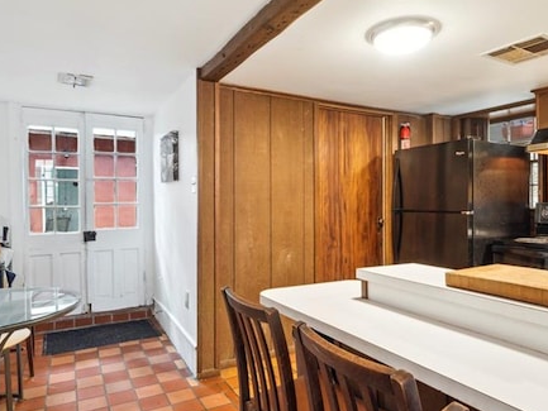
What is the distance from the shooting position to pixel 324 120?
145 inches

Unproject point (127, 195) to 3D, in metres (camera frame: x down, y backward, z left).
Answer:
(-0.11, -4.51, 1.56)

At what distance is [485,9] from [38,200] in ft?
13.3

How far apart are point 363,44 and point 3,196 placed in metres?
3.51

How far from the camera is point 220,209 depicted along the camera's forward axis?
10.3 feet

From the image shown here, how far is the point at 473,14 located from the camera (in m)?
1.98

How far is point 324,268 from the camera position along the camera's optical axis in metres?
3.65

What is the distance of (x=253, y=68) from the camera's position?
2.86 meters

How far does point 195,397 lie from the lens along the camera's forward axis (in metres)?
2.70

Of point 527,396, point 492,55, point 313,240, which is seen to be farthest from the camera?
point 313,240

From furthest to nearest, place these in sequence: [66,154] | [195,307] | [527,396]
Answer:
[66,154], [195,307], [527,396]

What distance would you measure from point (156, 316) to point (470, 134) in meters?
3.85

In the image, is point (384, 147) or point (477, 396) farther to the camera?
point (384, 147)

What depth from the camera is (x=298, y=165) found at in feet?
11.5

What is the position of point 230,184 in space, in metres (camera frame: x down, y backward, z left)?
(-0.17, -3.22, 0.33)

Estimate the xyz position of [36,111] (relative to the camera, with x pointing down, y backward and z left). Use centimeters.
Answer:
(-90, -411, 228)

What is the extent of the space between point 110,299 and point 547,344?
13.6 ft

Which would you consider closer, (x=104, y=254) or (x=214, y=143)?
(x=214, y=143)

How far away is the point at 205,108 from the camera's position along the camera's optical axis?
9.88 ft

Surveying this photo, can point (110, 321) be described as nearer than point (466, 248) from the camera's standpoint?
No

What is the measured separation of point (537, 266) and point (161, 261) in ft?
10.7

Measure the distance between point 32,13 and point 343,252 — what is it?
2828 mm

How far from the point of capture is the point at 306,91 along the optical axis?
3.42 m
